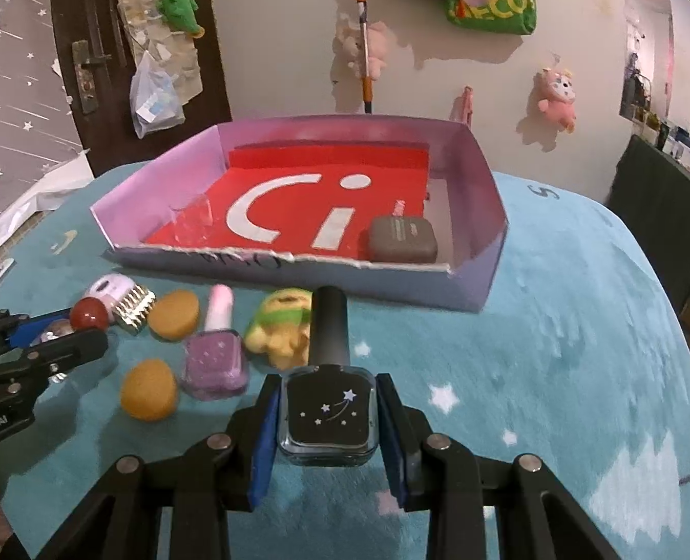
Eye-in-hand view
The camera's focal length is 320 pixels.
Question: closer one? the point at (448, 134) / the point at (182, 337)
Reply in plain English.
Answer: The point at (182, 337) is in front.

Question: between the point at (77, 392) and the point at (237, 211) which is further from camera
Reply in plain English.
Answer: Probably the point at (237, 211).

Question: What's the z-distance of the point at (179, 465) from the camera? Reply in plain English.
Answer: The camera is 66 mm from the point at (179, 465).

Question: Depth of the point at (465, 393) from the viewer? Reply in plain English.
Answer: Around 149 mm.

